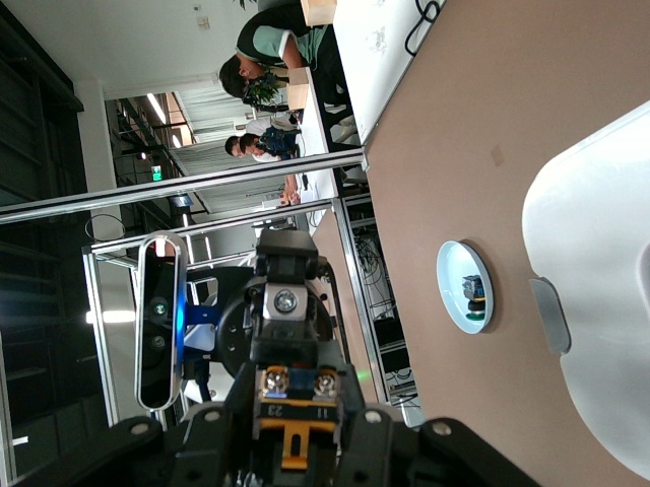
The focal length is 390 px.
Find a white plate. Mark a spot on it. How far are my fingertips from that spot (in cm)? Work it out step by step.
Where the fingertips would meet: at (301, 388), depth ≈ 16.4 cm
White plate: at (459, 261), depth ≈ 77.9 cm
Ahead = object depth - fingertip depth = 77.9 - 16.4 = 61.5 cm
Right of the fingertips ≈ 27.3 cm
Down from the fingertips ≈ -2.8 cm
Straight-line distance = sqrt(ahead^2 + right^2 + down^2) = sqrt(61.5^2 + 27.3^2 + (-2.8)^2) = 67.3 cm
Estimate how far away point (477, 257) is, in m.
0.712
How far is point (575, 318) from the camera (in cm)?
30.2
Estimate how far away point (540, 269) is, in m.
0.329
